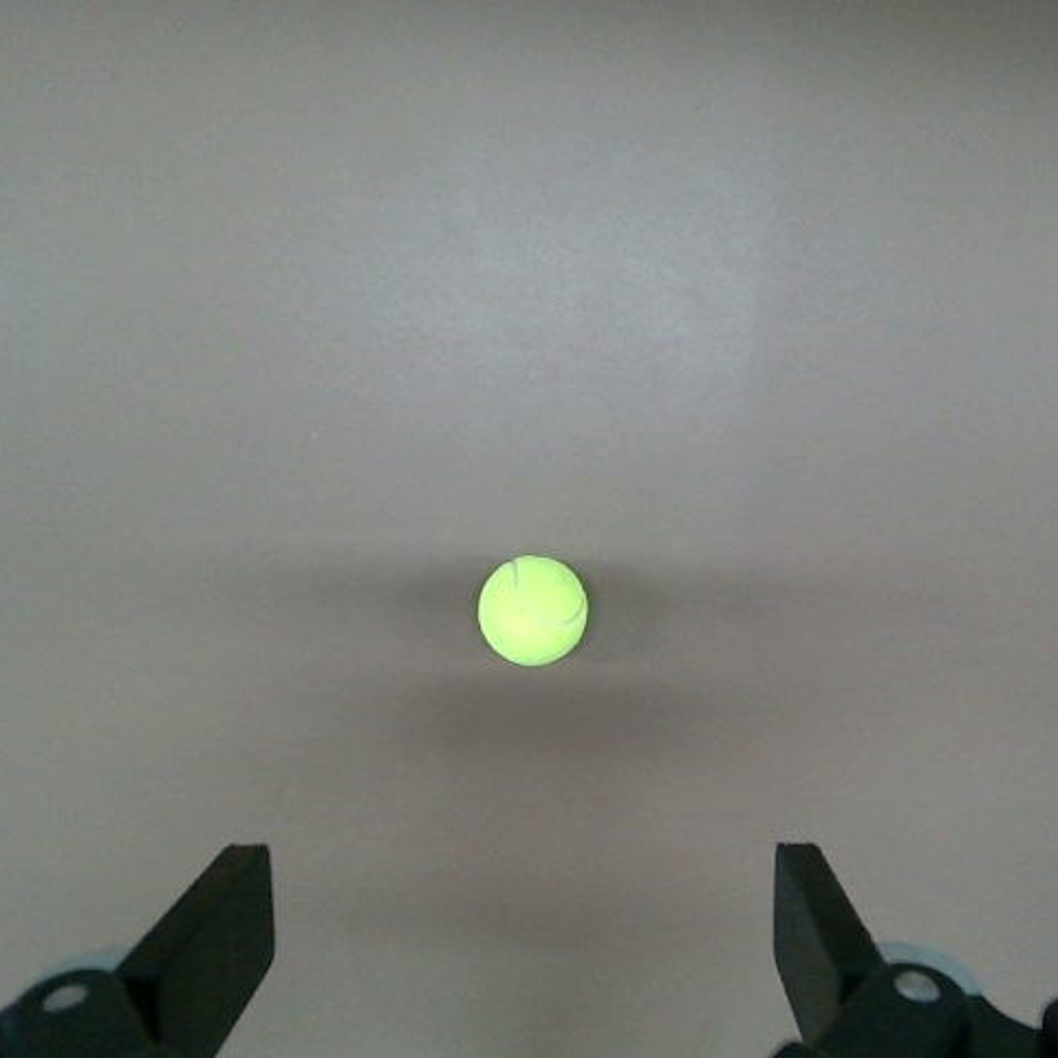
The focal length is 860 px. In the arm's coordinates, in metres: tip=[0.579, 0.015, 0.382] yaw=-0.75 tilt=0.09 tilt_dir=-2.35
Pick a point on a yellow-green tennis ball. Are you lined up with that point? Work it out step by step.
Yellow-green tennis ball: pixel (532, 596)
Going straight down, the gripper lands at: (564, 532)
Gap right in the image: about -0.017 m
Gap up in the image: about -0.021 m
Image right, in the arm's axes = (cos(yaw), sin(yaw)) = (cos(-0.75), sin(-0.75)) = (0.732, -0.682)
Image up, in the arm's axes = (-sin(yaw), cos(yaw)) = (0.682, 0.732)
Move = gap right * image right + gap up * image up = -0.017 * (0.732, -0.682) + (-0.021) * (0.682, 0.732) = (-0.027, -0.004) m
Goal = tip + move = (0.579, 0.015) + (-0.027, -0.004) = (0.552, 0.011) m
Length of the move = sqrt((-0.027)^2 + (-0.004)^2) = 0.027 m
Lined up (within 0.02 m)? 0.027 >= 0.02, so no
